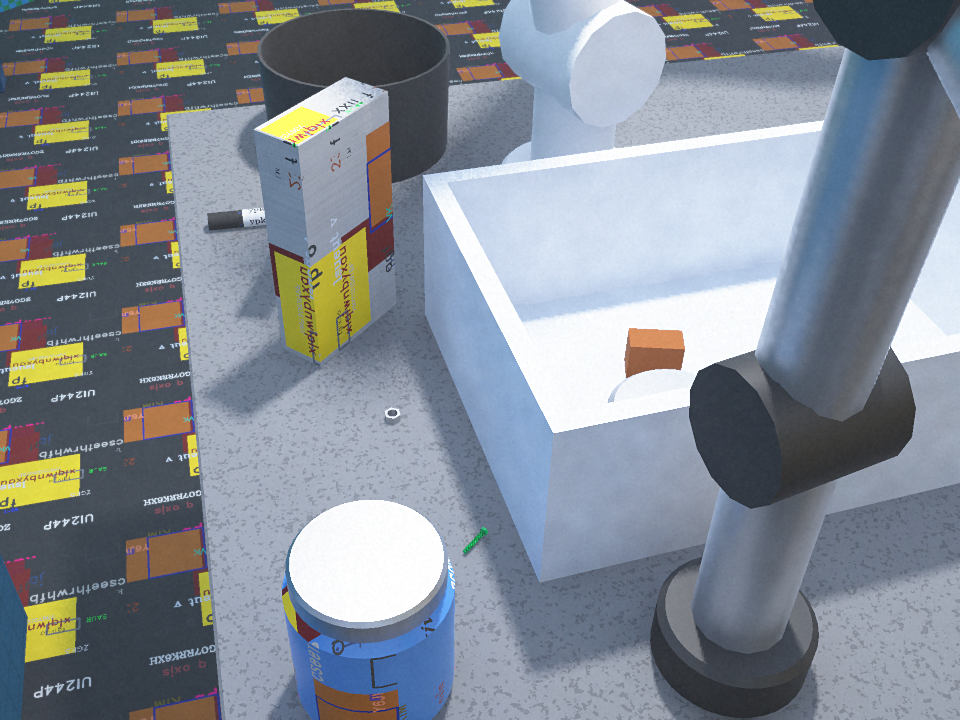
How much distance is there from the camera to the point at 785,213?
815 mm

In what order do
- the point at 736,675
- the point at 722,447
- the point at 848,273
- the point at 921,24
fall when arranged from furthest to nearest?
the point at 736,675 > the point at 722,447 > the point at 848,273 > the point at 921,24

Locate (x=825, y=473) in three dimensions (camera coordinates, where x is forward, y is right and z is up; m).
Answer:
(0.430, 0.142, -0.047)

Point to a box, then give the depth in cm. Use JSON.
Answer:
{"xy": [329, 216], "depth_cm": 68.1}

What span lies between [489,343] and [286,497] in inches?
6.30

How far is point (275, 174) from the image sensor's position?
652 millimetres

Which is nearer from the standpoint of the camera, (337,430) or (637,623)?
(637,623)

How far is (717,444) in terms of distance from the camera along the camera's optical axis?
454 millimetres

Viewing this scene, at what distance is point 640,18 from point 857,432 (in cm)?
44.7

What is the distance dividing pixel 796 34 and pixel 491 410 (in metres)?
2.703

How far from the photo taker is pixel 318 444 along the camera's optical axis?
682 millimetres

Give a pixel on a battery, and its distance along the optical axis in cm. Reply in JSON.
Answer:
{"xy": [236, 219], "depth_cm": 86.4}

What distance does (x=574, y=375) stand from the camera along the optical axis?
73.5 cm

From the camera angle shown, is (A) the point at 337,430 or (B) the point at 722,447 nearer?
(B) the point at 722,447

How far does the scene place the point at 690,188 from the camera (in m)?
0.771

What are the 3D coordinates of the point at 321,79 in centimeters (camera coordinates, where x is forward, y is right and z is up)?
(102.1, -15.5, 27.4)

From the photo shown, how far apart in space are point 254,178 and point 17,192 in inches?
61.73

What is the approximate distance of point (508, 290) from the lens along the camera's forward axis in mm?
781

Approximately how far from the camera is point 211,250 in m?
0.848
